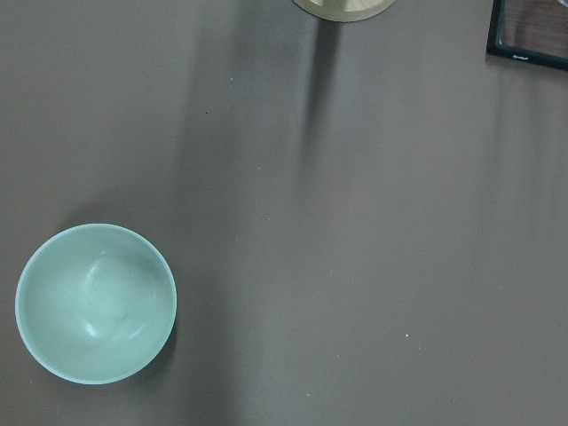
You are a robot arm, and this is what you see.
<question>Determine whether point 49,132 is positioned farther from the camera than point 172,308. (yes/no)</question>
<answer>yes</answer>
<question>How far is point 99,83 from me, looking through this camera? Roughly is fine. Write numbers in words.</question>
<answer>forty-two centimetres</answer>
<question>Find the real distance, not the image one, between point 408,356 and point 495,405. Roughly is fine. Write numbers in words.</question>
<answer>ten centimetres</answer>
